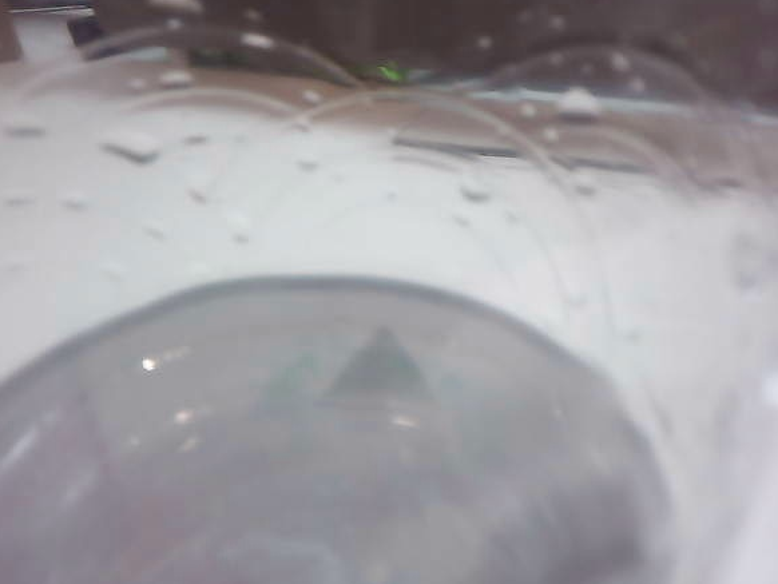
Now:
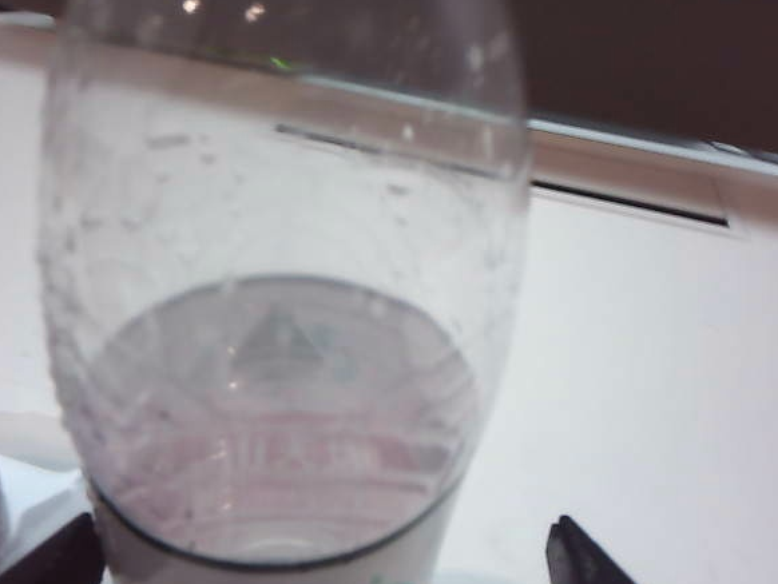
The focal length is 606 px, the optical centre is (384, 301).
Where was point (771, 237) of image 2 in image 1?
out of view
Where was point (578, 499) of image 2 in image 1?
out of view
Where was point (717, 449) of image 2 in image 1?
out of view
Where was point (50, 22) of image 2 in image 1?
[162, 57]
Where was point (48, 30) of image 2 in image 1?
[161, 65]
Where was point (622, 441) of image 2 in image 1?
out of view
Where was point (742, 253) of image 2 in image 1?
out of view
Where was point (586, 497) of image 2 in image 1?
out of view
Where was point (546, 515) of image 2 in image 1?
out of view
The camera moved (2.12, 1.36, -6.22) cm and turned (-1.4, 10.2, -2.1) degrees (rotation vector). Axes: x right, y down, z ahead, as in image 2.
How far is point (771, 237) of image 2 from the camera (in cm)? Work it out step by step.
Same point in image 1: out of view, so can't triangulate
Estimated depth ≈ 45.6 cm
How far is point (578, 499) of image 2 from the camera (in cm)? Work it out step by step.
Same point in image 1: out of view, so can't triangulate
Estimated depth ≈ 24.1 cm
